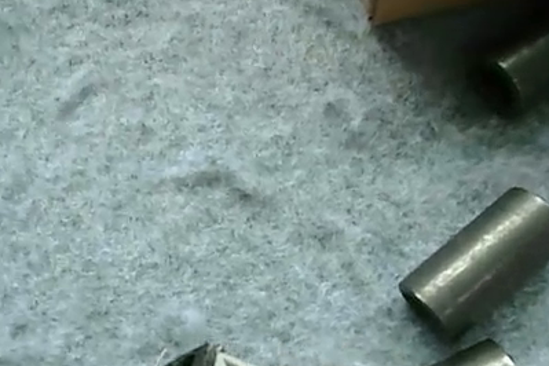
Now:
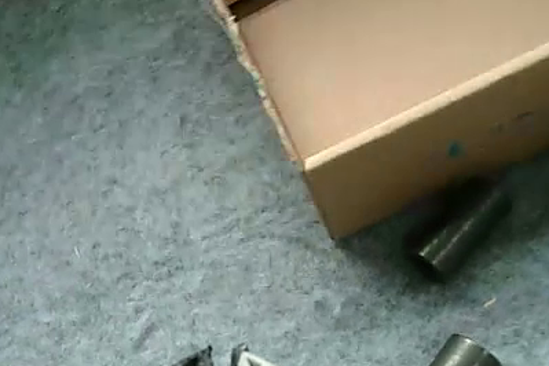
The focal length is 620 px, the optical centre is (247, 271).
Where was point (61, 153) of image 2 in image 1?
out of view
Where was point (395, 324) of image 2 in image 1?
[430, 158]
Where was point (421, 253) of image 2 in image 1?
[502, 64]
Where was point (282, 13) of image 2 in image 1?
out of view
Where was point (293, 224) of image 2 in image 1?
out of view
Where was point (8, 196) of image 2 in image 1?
out of view
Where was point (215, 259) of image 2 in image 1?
[196, 13]
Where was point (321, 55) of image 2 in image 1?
out of view
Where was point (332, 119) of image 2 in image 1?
out of view
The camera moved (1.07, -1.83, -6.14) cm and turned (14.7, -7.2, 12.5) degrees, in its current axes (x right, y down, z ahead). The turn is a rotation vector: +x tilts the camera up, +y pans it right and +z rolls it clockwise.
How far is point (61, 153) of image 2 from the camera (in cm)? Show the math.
Match in image 1: out of view, so can't triangulate
Depth: about 29.3 cm
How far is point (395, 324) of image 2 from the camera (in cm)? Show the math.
Match in image 1: (430, 158)
Lens distortion: small
With the camera's turn undone = (430, 158) rotated by (-14.7, 7.2, -12.5) degrees = (500, 270)
Shift in x = 500 - 395 = 105 px
Pixels from centre = 500 - 247 = 253 px
Depth = (focal length * move right - pixels from centre * move ahead) / shift = (620 * 1.07 - 253 * (-6.14)) / 105 = (663.4 - (-1553.42)) / 105 = 2216.82 / 105 = 21.1 cm
